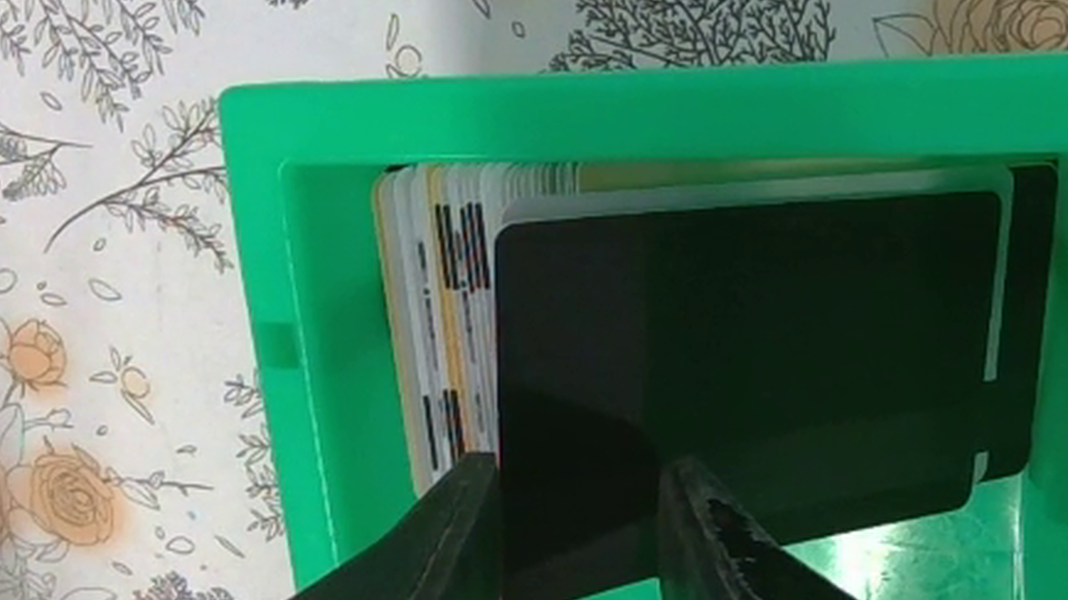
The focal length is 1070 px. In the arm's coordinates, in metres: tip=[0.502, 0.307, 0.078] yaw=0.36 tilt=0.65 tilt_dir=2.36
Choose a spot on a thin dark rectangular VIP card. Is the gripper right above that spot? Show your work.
Thin dark rectangular VIP card: at (788, 340)
Going straight down, the gripper lands at: (583, 468)
Gap right in the picture: about 0.027 m
Gap up in the picture: about 0.018 m
Picture right, in the arm's axes = (cos(yaw), sin(yaw)) = (cos(0.36), sin(0.36)) = (0.936, 0.352)
Picture up, in the arm's axes = (-sin(yaw), cos(yaw)) = (-0.352, 0.936)
Move = gap right * picture right + gap up * picture up = 0.027 * (0.936, 0.352) + 0.018 * (-0.352, 0.936) = (0.019, 0.026) m
Target = tip + move = (0.502, 0.307) + (0.019, 0.026) = (0.521, 0.333) m
Length of the move = sqrt(0.019^2 + 0.026^2) = 0.032 m
Lined up (within 0.02 m)? 0.032 >= 0.02, so no
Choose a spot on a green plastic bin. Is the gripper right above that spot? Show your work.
Green plastic bin: at (970, 588)
Going straight down, the gripper lands at: (583, 468)
Gap right in the picture: about 0.058 m
Gap up in the picture: about -0.047 m
Picture right, in the arm's axes = (cos(yaw), sin(yaw)) = (cos(0.36), sin(0.36)) = (0.936, 0.352)
Picture up, in the arm's axes = (-sin(yaw), cos(yaw)) = (-0.352, 0.936)
Move = gap right * picture right + gap up * picture up = 0.058 * (0.936, 0.352) + (-0.047) * (-0.352, 0.936) = (0.071, -0.024) m
Target = tip + move = (0.502, 0.307) + (0.071, -0.024) = (0.573, 0.283) m
Length of the move = sqrt(0.071^2 + (-0.024)^2) = 0.075 m
Lined up (within 0.02 m)? 0.075 >= 0.02, so no
